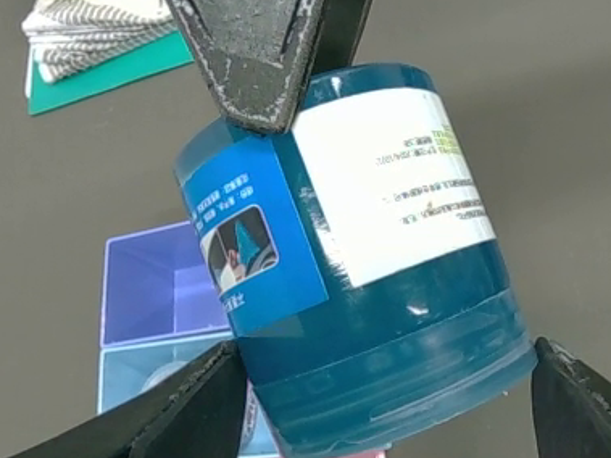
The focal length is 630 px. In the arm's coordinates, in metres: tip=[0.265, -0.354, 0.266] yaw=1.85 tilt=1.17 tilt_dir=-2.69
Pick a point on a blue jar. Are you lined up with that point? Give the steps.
Blue jar: at (349, 244)
Going straight down, the gripper lands at: (387, 357)
Gap right in the image ≈ 0.008 m (measured in the arm's xy plane; from this camera angle, the point appears left of the landing spot)
Gap up in the image ≈ 0.016 m
Image right, in the arm's axes = (cos(yaw), sin(yaw)) = (cos(1.85), sin(1.85)) = (-0.276, 0.961)
Image up, in the arm's axes = (-sin(yaw), cos(yaw)) = (-0.961, -0.276)
Move = gap right × image right + gap up × image up = 0.008 × (-0.276, 0.961) + 0.016 × (-0.961, -0.276) = (-0.018, 0.003) m
Goal = tip + move = (0.265, -0.354) + (-0.018, 0.003) = (0.247, -0.351) m
Distance to move = √((-0.018)² + 0.003²) = 0.018 m
Lined up (within 0.02 m)? 0.018 < 0.02, so yes
